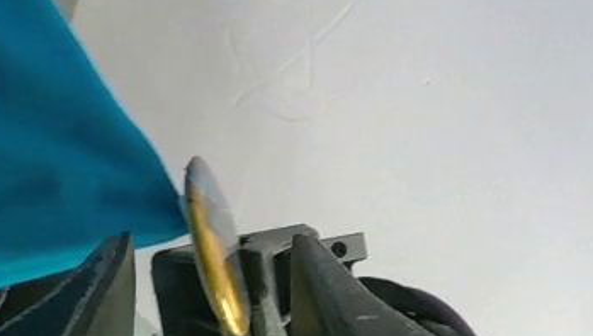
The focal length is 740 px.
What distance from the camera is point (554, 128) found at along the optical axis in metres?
0.796

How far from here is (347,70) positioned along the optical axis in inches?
30.55

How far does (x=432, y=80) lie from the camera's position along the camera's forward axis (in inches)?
30.75

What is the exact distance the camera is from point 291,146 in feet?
2.596

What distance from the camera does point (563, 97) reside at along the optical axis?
78.9 centimetres

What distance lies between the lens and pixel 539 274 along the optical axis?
831 millimetres

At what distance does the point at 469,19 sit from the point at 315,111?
0.182 meters

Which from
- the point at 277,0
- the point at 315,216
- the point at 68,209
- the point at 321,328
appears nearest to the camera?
the point at 321,328

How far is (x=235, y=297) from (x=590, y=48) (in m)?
0.689

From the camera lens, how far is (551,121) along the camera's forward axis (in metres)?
0.794

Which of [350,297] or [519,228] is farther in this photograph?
[519,228]

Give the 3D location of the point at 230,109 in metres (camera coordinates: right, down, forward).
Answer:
(-0.073, -0.063, 0.780)

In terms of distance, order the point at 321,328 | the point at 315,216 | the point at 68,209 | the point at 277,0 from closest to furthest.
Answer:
the point at 321,328
the point at 68,209
the point at 277,0
the point at 315,216

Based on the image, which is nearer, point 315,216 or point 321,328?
point 321,328

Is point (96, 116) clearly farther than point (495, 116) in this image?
No

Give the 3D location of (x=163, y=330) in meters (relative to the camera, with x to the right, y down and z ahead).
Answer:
(-0.048, 0.059, 0.262)

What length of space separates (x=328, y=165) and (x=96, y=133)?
0.630 meters

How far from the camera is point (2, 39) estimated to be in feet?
0.547

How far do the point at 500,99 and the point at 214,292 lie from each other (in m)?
0.655

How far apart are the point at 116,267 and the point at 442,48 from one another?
694mm

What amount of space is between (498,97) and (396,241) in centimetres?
18.7

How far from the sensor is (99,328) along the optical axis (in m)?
0.094

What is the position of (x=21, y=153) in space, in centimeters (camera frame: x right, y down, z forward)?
(-6.5, -0.3, 16.8)
